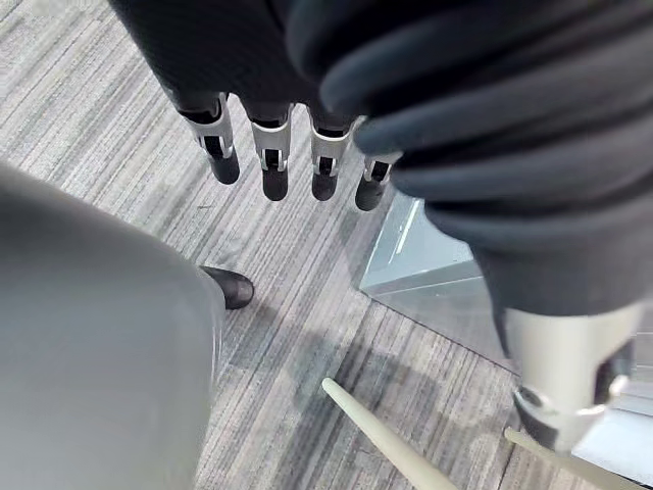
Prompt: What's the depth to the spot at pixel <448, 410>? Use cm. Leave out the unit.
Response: 57.7

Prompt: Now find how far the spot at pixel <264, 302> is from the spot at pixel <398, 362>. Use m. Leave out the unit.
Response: 0.269

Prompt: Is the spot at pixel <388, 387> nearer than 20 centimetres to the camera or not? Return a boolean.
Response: False

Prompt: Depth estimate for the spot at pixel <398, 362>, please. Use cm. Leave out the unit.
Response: 57.3

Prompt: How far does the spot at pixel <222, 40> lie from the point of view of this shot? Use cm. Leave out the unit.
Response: 6.2

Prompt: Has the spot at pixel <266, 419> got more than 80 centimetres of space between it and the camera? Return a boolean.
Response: False

